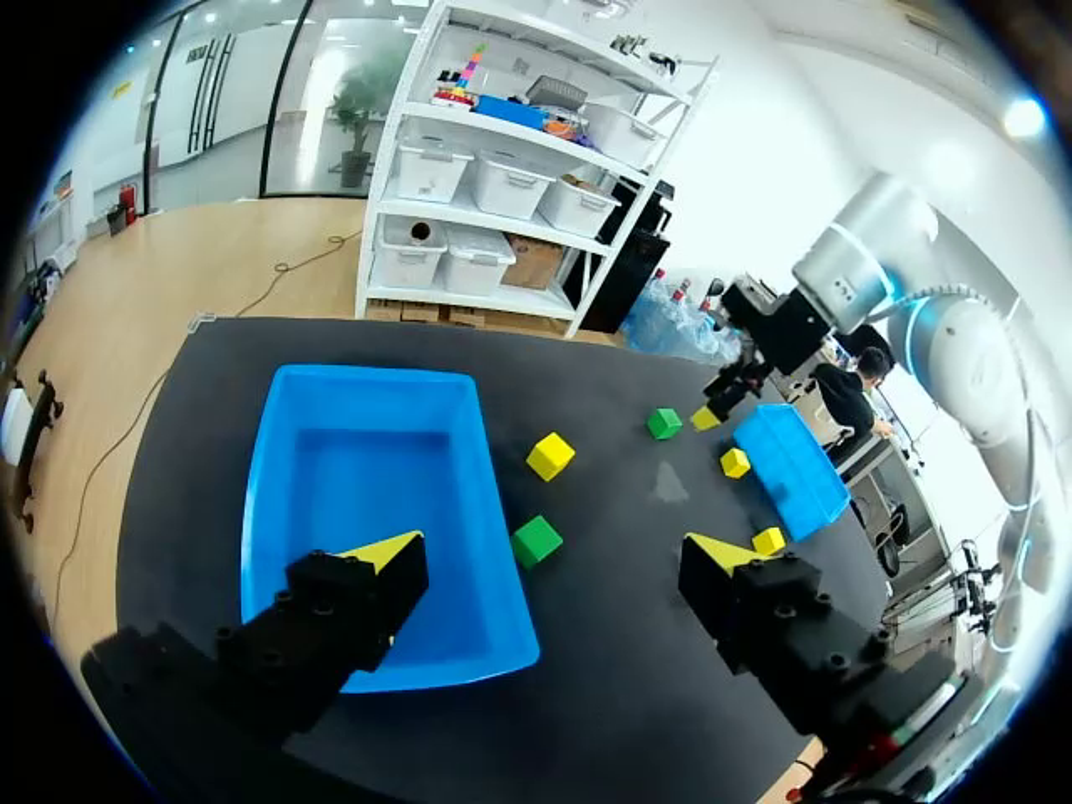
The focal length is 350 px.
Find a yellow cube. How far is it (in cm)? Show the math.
Position in the image: (553, 453)
Edges: (535, 471), (565, 440)
Size in pixels = √((565 - 535)² + (471 - 440)²) = 43 px
Physical size ≈ 4.2 cm
Depth = focal length × physical size / size in pixels = 350 × 4.2 / 43 = 34.2 cm
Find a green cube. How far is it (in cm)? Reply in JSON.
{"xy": [533, 540], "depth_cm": 26.8}
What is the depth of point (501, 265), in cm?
147.5
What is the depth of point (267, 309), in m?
1.16
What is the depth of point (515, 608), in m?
0.18
